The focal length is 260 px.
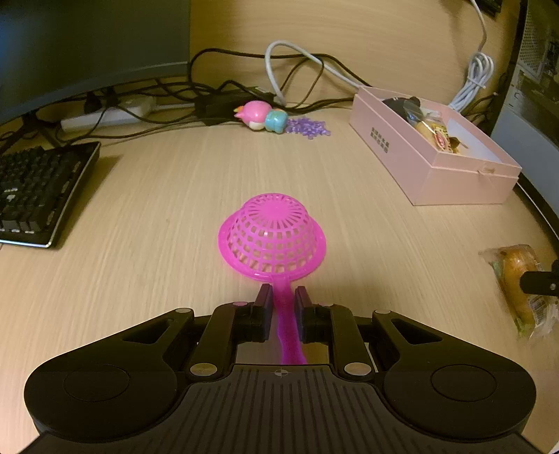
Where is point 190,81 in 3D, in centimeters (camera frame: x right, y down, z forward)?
(-14.9, -24.8, 36.5)

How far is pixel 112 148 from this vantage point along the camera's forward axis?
290 mm

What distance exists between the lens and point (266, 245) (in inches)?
6.53

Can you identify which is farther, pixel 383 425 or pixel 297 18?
pixel 297 18

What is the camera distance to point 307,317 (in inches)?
3.93

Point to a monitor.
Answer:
[87,45]

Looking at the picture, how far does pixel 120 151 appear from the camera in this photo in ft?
0.934

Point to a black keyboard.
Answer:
(39,188)

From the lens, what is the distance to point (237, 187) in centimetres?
24.5

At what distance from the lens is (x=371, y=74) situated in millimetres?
375

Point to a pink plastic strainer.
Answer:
(272, 237)

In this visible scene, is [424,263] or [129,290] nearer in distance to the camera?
[129,290]

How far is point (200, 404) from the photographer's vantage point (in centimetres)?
4.8

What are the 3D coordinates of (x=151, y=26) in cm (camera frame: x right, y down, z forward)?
(-14.1, -22.4, 19.4)

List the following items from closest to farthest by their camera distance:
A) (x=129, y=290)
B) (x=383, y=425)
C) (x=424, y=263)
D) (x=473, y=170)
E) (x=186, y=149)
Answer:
(x=383, y=425) → (x=129, y=290) → (x=424, y=263) → (x=473, y=170) → (x=186, y=149)

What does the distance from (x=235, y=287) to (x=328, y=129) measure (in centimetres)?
27.9

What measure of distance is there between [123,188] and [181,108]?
0.212 metres

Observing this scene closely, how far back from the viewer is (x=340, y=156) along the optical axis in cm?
30.2

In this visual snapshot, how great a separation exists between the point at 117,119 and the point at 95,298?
0.312m

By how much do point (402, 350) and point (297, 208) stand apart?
12.8 centimetres
